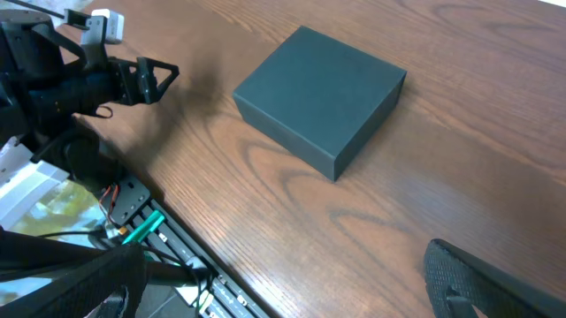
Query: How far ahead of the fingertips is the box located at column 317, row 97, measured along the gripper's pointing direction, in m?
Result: 0.353
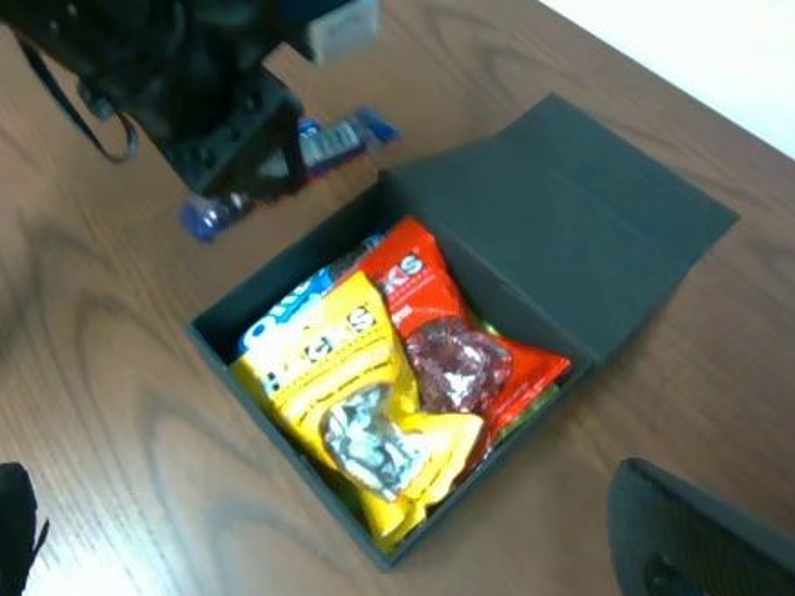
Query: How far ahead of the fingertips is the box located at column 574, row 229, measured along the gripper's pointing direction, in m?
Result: 0.376
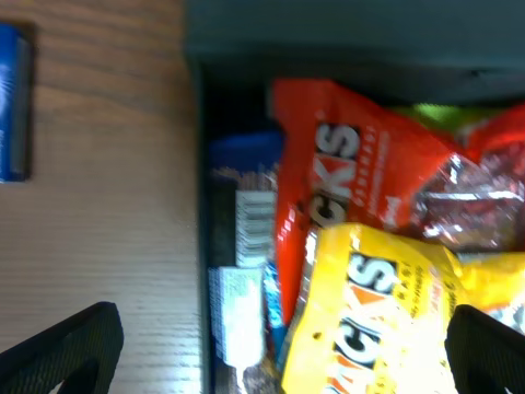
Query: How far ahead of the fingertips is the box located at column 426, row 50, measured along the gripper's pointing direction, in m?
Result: 0.087
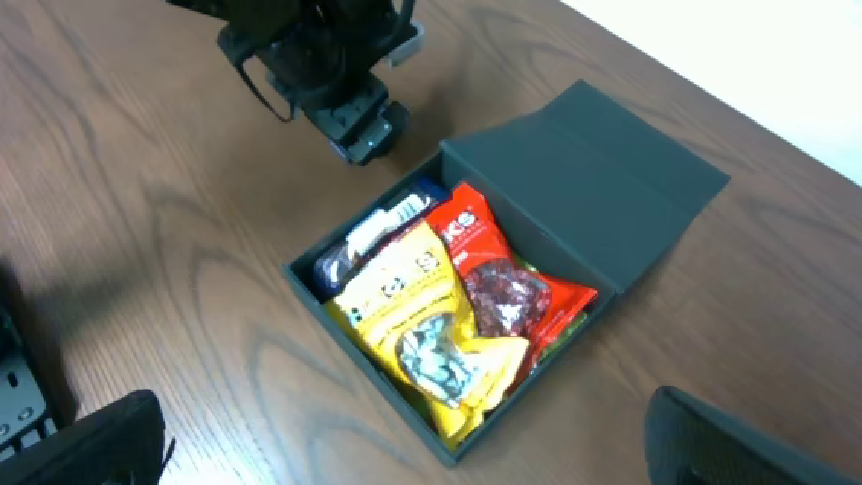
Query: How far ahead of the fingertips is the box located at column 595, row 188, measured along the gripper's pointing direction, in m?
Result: 0.393
